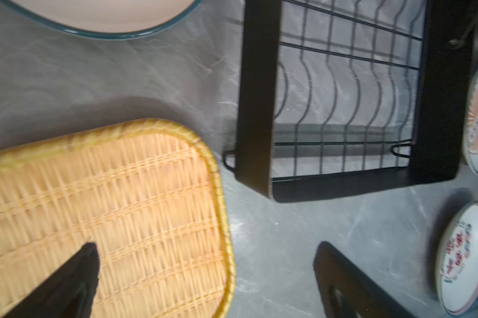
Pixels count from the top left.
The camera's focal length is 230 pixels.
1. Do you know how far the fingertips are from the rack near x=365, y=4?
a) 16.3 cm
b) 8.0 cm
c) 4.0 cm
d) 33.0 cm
d
